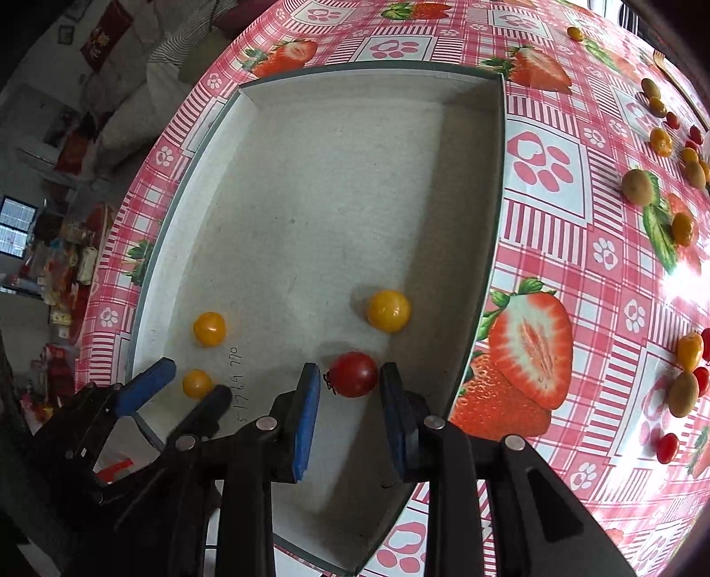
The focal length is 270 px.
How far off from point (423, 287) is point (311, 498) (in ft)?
0.445

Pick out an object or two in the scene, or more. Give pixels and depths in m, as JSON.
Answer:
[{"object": "shallow white box", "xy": [333, 178], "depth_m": 0.156}, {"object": "red cherry tomato", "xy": [354, 374], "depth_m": 0.115}]

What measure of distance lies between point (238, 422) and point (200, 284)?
0.101 metres

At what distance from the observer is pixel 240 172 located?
0.611ft

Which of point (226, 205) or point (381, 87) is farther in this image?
point (226, 205)

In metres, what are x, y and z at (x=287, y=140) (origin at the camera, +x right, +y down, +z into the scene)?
(-0.046, -0.123, 0.176)

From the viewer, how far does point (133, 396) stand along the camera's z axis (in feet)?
0.432

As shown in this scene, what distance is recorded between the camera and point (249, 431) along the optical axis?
7.1cm

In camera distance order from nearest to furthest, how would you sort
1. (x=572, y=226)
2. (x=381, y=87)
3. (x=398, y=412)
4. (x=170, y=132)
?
1. (x=398, y=412)
2. (x=572, y=226)
3. (x=381, y=87)
4. (x=170, y=132)

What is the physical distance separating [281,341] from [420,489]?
112 mm

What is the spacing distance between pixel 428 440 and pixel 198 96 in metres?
0.303

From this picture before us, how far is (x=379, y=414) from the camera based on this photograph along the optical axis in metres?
0.127

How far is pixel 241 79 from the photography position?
19.7 centimetres

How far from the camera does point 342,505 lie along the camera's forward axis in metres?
0.124

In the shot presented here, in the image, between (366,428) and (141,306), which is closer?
(366,428)

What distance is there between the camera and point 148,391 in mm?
143

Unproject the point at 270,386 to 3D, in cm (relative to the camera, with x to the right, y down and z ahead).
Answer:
(-4.4, 4.8, 14.7)

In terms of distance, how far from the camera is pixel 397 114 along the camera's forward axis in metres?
0.149
